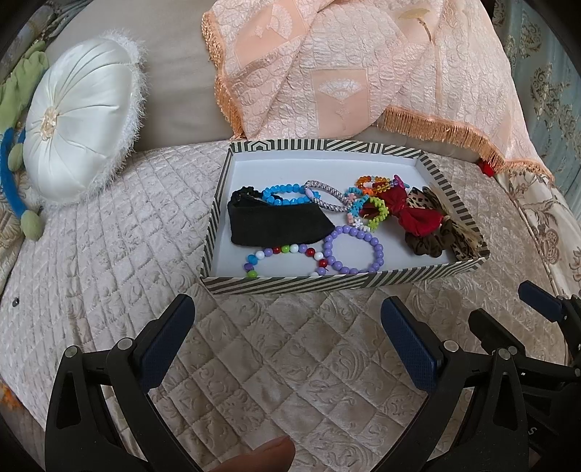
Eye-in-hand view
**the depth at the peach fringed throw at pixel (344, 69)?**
11.8 inches

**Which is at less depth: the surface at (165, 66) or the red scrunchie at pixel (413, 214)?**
The red scrunchie at pixel (413, 214)

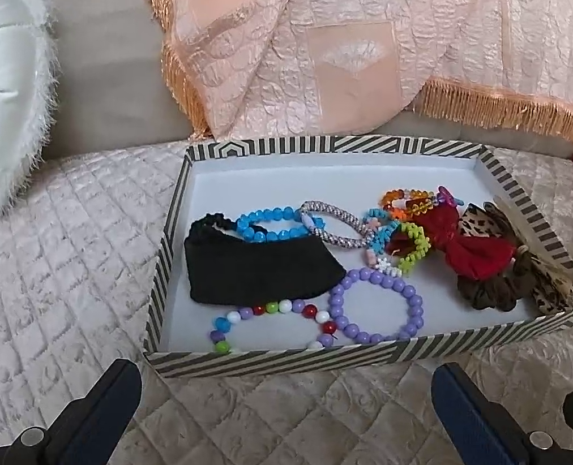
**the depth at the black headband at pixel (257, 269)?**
8.8 inches

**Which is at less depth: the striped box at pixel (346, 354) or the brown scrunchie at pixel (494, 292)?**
The striped box

